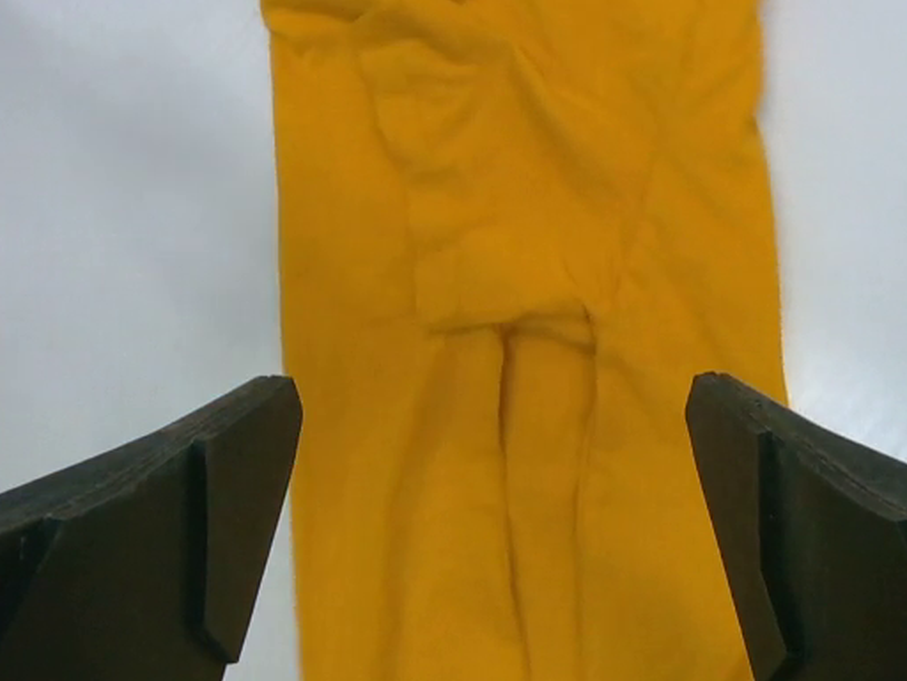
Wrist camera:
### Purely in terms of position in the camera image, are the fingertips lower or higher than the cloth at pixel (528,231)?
Lower.

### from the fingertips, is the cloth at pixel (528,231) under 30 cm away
Yes.

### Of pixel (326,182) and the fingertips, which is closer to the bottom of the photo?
The fingertips.

